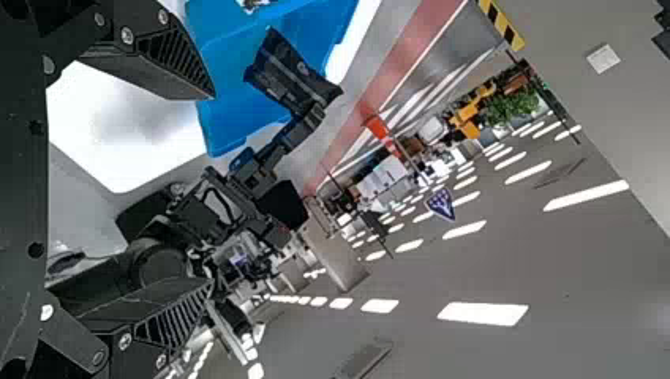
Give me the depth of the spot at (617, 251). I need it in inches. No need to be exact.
116in

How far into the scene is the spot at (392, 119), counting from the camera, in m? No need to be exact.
6.24m

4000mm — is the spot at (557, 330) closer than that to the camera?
yes

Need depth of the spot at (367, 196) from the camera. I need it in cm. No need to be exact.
954cm

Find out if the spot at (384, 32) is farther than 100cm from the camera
yes

